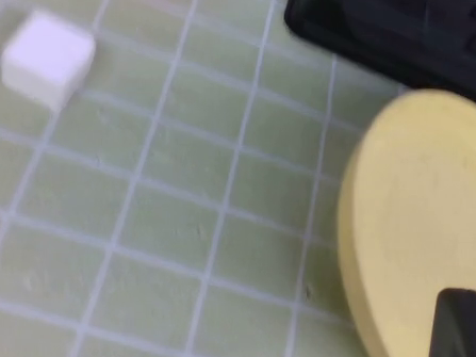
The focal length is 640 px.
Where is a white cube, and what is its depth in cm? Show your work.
Pixel: (48, 58)
Edges: (24, 96), (67, 22)
Apparent size = √((67 − 24)² + (96 − 22)²) = 86 px
True size ≈ 4.4 cm
Depth = focal length × true size ÷ apparent size = 640 × 4.4 ÷ 86 = 32.7 cm
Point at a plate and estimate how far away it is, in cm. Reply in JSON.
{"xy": [452, 229], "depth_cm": 34.8}
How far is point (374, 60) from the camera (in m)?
0.418
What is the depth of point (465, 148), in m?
0.370
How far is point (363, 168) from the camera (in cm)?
30.7
